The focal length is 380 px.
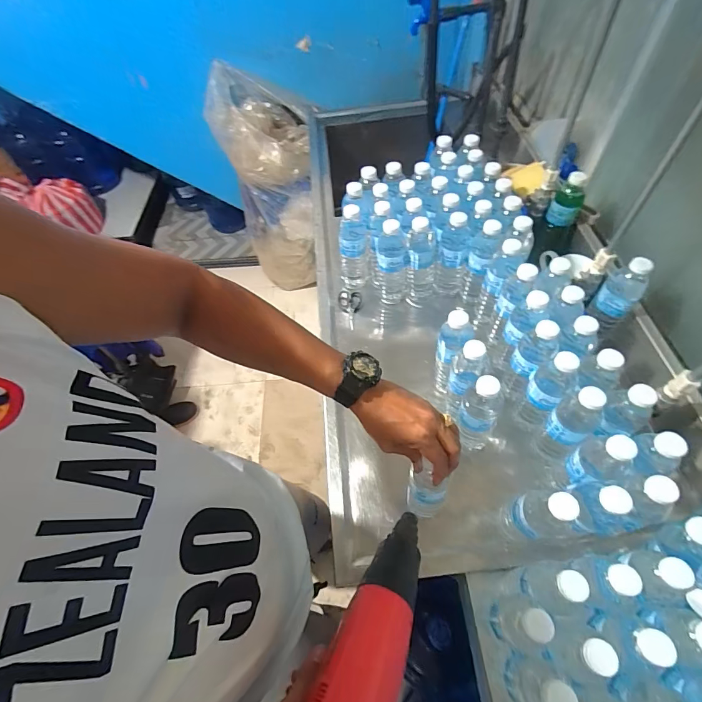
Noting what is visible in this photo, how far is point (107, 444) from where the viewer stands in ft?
0.815

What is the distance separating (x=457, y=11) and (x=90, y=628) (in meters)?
1.267

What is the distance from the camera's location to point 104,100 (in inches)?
58.43

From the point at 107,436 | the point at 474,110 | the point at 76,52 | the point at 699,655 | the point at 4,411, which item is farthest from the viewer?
the point at 76,52

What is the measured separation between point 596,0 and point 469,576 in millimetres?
1275

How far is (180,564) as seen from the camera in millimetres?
305

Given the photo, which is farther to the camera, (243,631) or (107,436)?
(243,631)

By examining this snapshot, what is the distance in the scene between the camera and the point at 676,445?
480 millimetres

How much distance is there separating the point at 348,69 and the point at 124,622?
1.698 meters

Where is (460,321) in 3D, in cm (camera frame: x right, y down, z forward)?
(17.3, -4.7, 60.5)

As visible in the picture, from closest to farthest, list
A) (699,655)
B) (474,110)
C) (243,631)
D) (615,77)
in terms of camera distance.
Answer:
(243,631) → (699,655) → (615,77) → (474,110)

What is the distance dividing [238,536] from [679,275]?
88.2cm

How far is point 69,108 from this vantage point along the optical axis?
152.4 centimetres

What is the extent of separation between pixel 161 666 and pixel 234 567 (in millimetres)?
82

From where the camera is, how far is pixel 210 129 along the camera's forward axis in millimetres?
1439

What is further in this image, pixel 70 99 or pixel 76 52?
pixel 70 99

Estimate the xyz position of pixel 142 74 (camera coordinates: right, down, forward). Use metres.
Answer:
(-0.756, -1.001, 1.389)

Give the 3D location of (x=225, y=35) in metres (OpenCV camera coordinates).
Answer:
(-0.425, -1.065, 1.296)

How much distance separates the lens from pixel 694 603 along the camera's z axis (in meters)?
0.428

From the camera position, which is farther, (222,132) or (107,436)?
(222,132)

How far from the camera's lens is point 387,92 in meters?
1.491

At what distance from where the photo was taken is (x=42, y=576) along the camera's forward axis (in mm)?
209

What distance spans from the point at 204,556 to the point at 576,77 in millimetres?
1282
